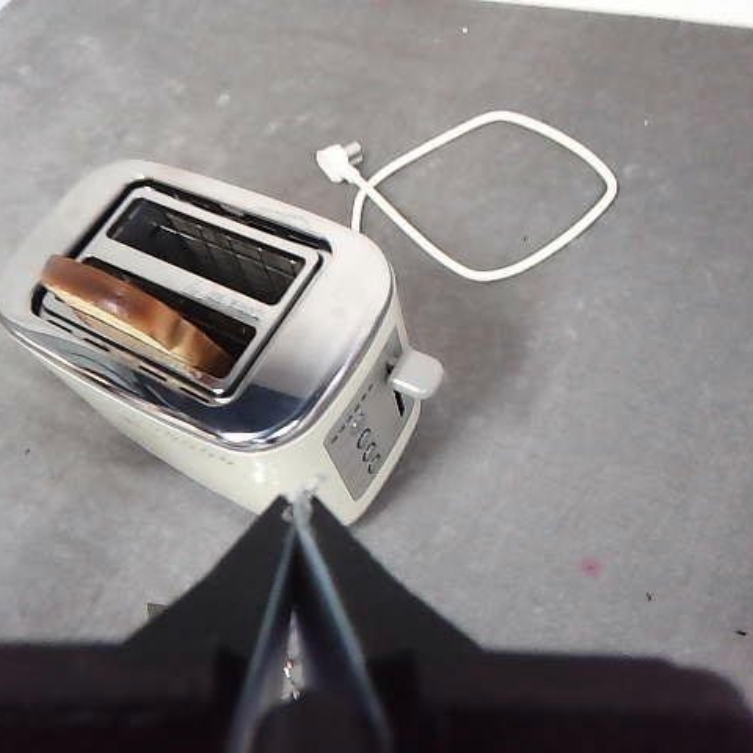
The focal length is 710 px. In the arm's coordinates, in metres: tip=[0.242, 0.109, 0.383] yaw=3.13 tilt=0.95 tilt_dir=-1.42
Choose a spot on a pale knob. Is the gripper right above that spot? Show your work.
Pale knob: pixel (414, 374)
Going straight down, the gripper lands at: (425, 729)
Gap right in the image ≈ 0.016 m
Gap up in the image ≈ 0.168 m
Image right, in the arm's axes = (cos(yaw), sin(yaw)) = (cos(3.13), sin(3.13)) = (-1.000, 0.012)
Image up, in the arm's axes = (-sin(yaw), cos(yaw)) = (-0.012, -1.000)
Move = gap right * image right + gap up * image up = 0.016 * (-1.000, 0.012) + 0.168 * (-0.012, -1.000) = (-0.018, -0.168) m
Target = tip + move = (0.242, 0.109) + (-0.018, -0.168) = (0.224, -0.059) m
Distance to move = sqrt((-0.018)^2 + (-0.168)^2) = 0.169 m
Lined up (within 0.02 m)? 0.169 >= 0.02, so no
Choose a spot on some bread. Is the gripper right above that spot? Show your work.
Bread: pixel (140, 317)
Going straight down, the gripper lands at: (425, 729)
Gap right in the image ≈ -0.115 m
Gap up in the image ≈ 0.162 m
Image right, in the arm's axes = (cos(yaw), sin(yaw)) = (cos(3.13), sin(3.13)) = (-1.000, 0.012)
Image up, in the arm's axes = (-sin(yaw), cos(yaw)) = (-0.012, -1.000)
Move = gap right * image right + gap up * image up = -0.115 * (-1.000, 0.012) + 0.162 * (-0.012, -1.000) = (0.113, -0.163) m
Target = tip + move = (0.242, 0.109) + (0.113, -0.163) = (0.355, -0.054) m
Distance to move = sqrt(0.113^2 + (-0.163)^2) = 0.198 m
Lined up (within 0.02 m)? 0.198 >= 0.02, so no
